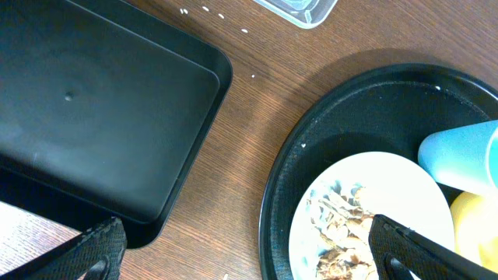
Would the part of the shallow black tray at pixel (405, 101) survive a crop that discards the left half of the image?
Answer: yes
Should the operator aim the camera further right or left to frame the blue cup in the middle?
Answer: right
